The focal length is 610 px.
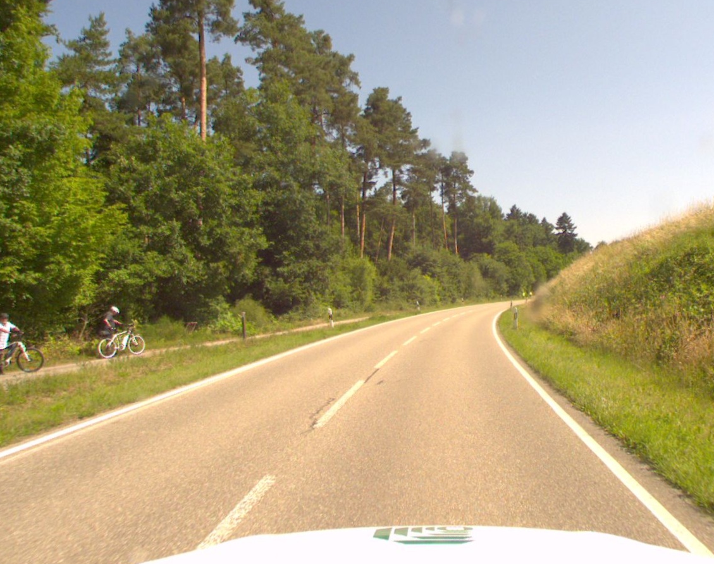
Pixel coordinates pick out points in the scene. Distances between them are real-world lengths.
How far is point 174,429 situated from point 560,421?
451 cm

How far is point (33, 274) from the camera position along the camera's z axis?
20.2 meters

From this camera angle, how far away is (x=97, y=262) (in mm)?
23298

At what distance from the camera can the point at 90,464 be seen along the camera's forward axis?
5.80 m

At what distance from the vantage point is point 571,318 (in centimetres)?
2018

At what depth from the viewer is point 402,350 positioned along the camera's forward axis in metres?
16.6

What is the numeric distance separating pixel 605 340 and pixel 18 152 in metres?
15.9

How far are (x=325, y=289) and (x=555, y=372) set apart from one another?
123 ft

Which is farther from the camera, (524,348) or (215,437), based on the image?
(524,348)

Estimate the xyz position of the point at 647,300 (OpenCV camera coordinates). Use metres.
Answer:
(7.63, 0.49, 15.36)

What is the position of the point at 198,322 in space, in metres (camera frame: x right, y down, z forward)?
(-7.70, 2.00, 31.33)

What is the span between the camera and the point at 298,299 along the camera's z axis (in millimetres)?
43287

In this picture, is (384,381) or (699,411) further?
(384,381)

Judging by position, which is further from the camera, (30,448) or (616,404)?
(616,404)

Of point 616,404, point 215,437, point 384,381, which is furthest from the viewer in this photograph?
point 384,381

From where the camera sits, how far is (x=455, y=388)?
9.79 meters

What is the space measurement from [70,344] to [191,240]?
903 cm

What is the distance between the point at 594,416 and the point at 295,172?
122 feet

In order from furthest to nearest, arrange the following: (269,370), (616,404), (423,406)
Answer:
(269,370)
(423,406)
(616,404)

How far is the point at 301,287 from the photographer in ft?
138

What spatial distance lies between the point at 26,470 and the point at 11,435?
1.57 metres

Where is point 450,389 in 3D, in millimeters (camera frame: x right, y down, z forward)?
(1511, 1696, 9610)

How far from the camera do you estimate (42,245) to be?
2457 centimetres
